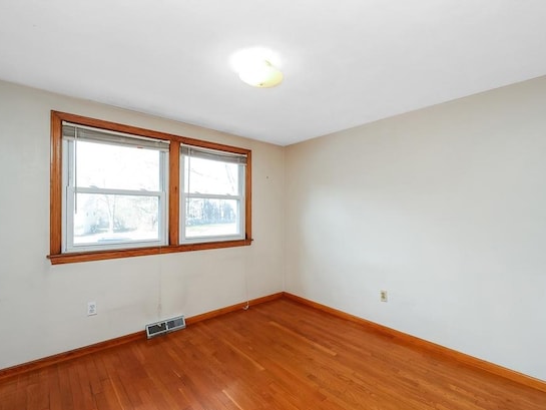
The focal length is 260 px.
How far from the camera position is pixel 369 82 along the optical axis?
6.84 feet

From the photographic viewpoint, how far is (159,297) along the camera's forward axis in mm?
2911

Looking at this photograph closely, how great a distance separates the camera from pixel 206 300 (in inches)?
128

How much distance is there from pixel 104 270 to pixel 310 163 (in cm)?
274

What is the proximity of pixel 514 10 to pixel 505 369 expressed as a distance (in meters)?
2.52

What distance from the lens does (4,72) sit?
2.05m

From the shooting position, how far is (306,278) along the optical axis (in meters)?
3.75

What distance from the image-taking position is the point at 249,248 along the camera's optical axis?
372cm

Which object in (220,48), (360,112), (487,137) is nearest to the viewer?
(220,48)

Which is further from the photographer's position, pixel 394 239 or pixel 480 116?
pixel 394 239

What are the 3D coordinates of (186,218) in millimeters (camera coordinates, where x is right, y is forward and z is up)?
(-1032, 3193, -158)

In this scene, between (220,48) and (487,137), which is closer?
(220,48)

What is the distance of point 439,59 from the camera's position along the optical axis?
5.73 ft

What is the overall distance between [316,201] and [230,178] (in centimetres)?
123

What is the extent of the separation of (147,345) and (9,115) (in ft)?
7.64

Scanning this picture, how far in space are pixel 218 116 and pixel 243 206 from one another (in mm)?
1277

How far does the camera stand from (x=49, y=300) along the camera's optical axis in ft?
7.63

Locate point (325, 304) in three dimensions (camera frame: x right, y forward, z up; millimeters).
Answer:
(703, 3484, -1330)

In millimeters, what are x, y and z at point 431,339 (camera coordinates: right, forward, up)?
(1533, 2477, -1298)

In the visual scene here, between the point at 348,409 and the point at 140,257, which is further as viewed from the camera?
the point at 140,257

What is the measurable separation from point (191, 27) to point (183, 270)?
2449 mm

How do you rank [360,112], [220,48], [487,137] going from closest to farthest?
[220,48] < [487,137] < [360,112]

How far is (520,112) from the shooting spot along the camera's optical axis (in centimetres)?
201
